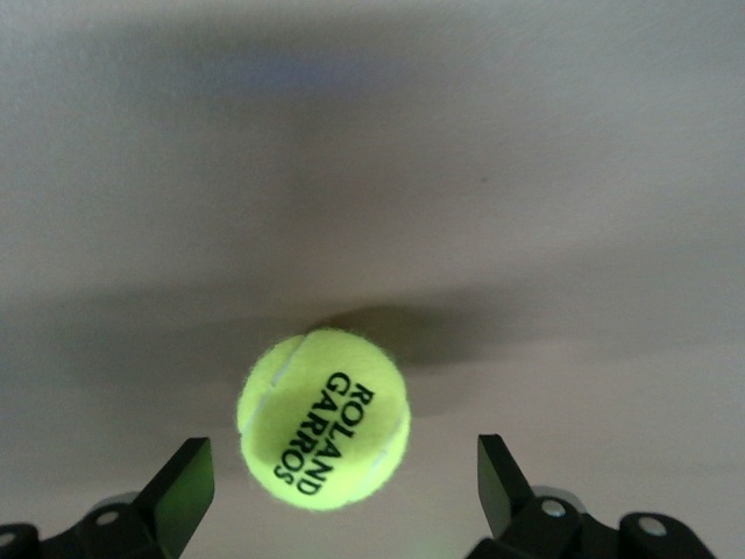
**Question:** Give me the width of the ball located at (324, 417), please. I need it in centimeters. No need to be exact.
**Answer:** 7

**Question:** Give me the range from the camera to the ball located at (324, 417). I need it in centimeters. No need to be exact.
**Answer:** 16

